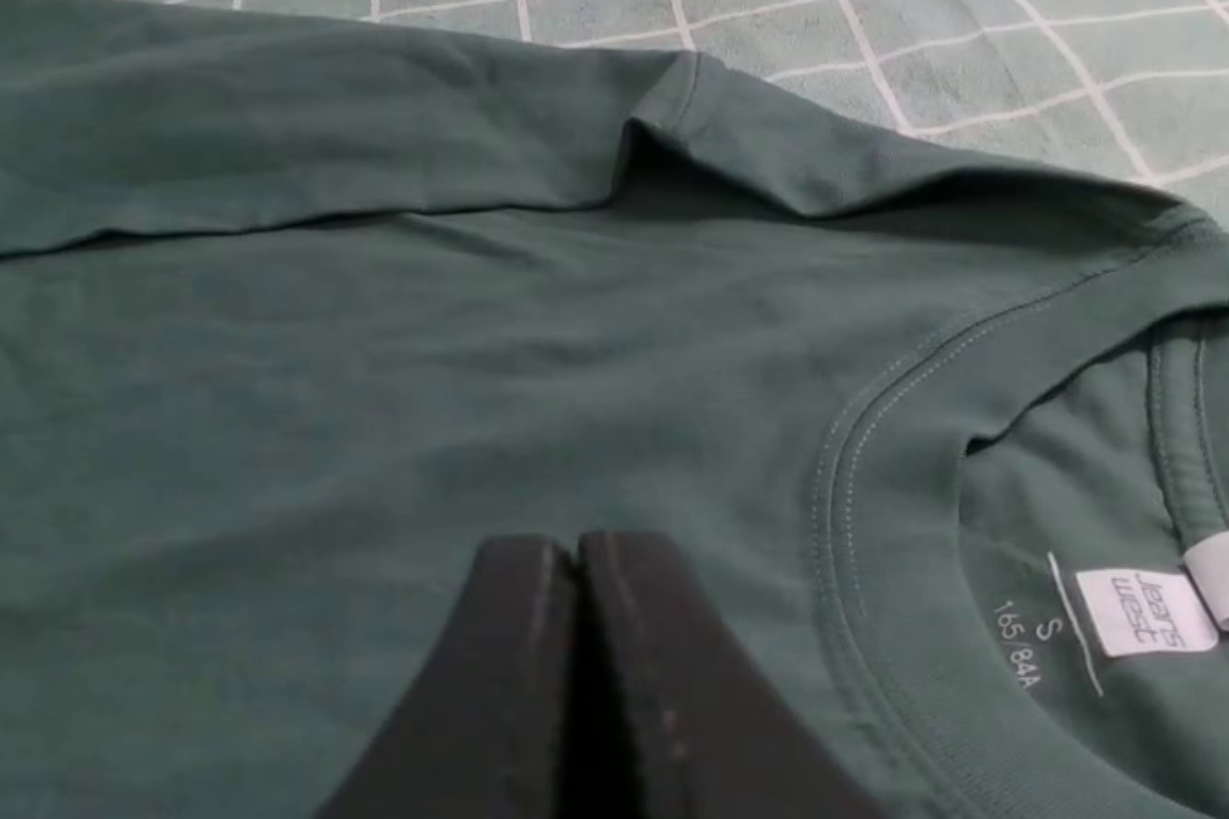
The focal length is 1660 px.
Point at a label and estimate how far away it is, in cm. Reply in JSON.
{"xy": [1147, 610], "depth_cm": 29.5}
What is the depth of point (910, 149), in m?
0.419
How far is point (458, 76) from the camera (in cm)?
47.9
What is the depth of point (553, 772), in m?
0.086
